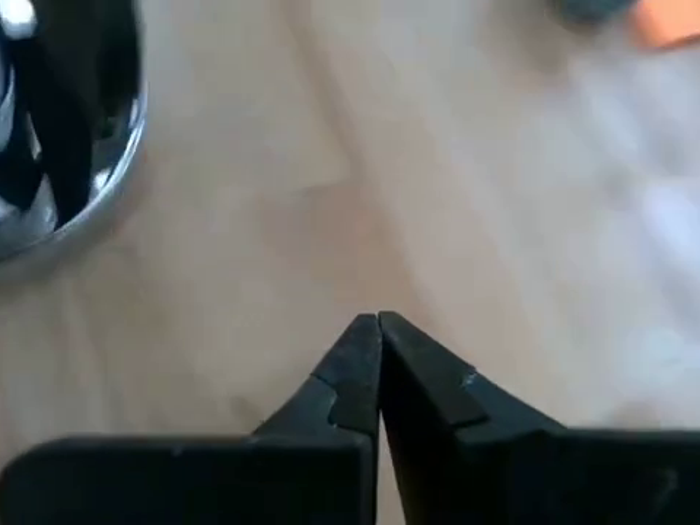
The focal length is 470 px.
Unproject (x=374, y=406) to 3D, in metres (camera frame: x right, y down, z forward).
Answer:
(0.003, 0.020, 0.067)

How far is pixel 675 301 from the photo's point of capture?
0.19 m

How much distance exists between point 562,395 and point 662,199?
11.3 centimetres

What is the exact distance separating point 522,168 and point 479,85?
0.04m

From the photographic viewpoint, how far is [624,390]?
16.8cm

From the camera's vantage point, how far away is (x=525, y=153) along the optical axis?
0.19 meters

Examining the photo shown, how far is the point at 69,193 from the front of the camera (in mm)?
123

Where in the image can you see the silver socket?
(6, 146)

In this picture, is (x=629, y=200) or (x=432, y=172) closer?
(x=432, y=172)

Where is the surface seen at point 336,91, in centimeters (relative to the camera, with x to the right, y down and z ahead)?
(-0.5, -6.2, 17.3)

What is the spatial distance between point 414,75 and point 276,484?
0.595 ft

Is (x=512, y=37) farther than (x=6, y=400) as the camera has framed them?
Yes

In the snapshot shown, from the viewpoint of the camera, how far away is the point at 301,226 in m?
0.15

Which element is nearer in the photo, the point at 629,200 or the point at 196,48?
the point at 196,48

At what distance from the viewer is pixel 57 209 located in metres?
0.12

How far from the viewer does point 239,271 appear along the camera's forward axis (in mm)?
137

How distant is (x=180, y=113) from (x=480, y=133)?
0.11 m

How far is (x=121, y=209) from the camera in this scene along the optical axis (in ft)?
0.43
